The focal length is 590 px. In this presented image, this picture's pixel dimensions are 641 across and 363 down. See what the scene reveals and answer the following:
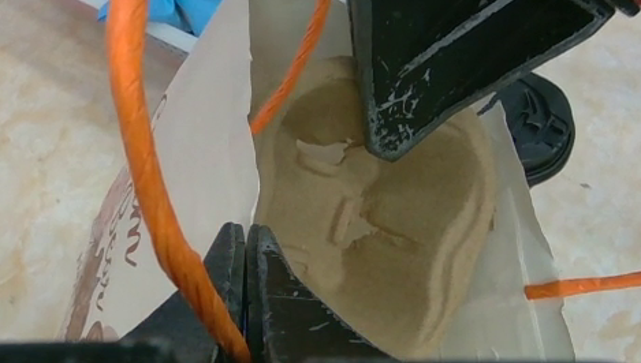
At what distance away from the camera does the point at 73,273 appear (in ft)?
1.44

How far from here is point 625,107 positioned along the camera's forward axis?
0.51 metres

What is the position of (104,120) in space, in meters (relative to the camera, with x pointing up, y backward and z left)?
(0.054, -0.508, 0.194)

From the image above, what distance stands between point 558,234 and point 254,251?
378mm

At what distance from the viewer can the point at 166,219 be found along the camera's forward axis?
0.256ft

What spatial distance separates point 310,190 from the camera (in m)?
0.22

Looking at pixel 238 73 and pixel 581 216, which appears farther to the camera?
pixel 581 216

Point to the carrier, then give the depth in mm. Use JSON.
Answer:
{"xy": [383, 208], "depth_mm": 226}

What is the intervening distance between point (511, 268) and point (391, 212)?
0.150ft

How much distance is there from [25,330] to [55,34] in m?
0.30

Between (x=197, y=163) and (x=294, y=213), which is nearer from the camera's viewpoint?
(x=197, y=163)

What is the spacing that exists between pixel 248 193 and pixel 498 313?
0.11 metres

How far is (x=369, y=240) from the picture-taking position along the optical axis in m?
0.23

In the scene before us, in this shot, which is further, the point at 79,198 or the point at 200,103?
the point at 79,198

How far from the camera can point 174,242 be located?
8.0 cm

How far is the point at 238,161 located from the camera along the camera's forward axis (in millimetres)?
155

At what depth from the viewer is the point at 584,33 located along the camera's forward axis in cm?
15.5

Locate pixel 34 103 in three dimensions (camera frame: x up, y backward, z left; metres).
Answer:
(0.073, -0.520, 0.266)
